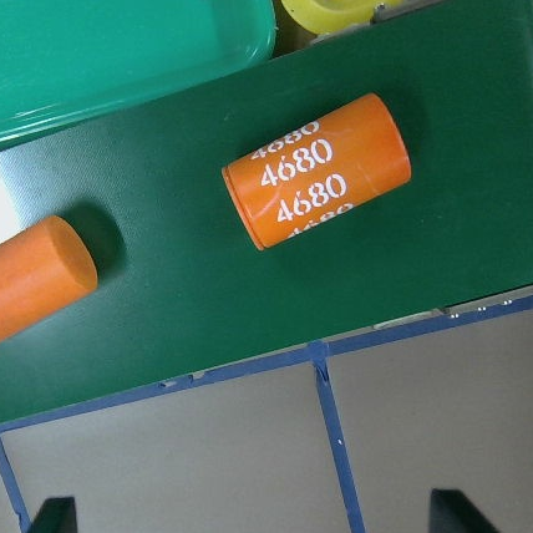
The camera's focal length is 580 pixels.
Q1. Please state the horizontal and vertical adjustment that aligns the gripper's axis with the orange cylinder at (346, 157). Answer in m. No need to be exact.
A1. It's 0.05 m right and 0.11 m up.

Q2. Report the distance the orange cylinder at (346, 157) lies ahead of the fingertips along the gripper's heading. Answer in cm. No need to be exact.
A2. 10 cm along the approach axis.

